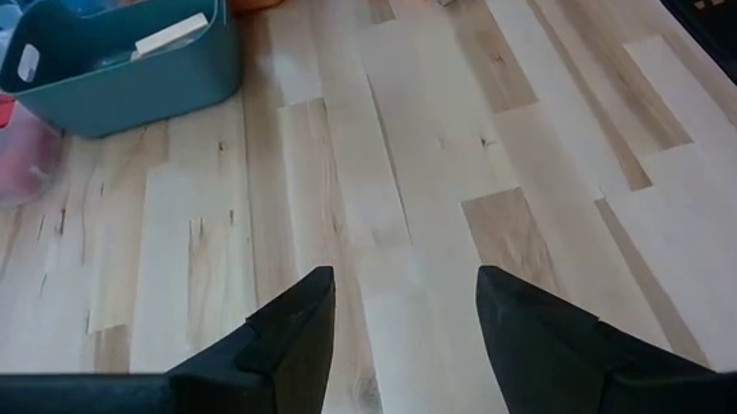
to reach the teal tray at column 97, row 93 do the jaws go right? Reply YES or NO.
NO
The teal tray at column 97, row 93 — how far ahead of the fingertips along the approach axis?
29.2 cm
